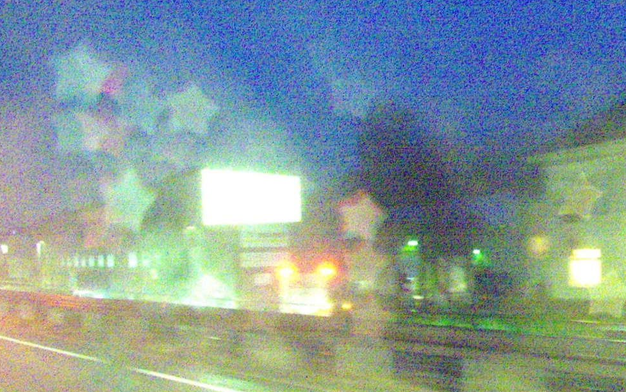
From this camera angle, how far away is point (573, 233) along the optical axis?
3200cm

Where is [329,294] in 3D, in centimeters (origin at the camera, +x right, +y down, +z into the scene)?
(100, 576, 3821)

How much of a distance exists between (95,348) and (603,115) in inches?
1278

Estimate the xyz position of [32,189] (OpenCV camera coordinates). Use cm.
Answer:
(-1628, -24, 4037)

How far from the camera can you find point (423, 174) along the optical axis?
156 feet

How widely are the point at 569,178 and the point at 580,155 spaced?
4.63 ft

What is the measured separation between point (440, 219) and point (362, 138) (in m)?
8.95

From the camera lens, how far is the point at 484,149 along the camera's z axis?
53.2 m

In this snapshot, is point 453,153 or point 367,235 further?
point 453,153

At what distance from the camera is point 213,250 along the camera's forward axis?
5880 cm

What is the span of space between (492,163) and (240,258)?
74.6 feet

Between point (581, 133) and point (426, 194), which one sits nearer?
point (581, 133)

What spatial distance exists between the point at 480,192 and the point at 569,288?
20.1 m

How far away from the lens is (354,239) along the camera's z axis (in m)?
49.9

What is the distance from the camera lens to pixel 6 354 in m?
11.5

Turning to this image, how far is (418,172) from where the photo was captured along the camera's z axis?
47651 mm

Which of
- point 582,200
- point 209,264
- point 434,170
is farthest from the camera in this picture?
point 209,264

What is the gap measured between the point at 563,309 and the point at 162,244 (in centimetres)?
4909

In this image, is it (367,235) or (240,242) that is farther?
(240,242)

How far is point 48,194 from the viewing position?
40.9 m

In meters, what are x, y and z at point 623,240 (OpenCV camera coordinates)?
(16.48, 2.27, 32.17)

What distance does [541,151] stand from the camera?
1444 inches

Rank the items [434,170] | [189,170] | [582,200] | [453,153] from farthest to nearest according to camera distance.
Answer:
[189,170]
[453,153]
[434,170]
[582,200]
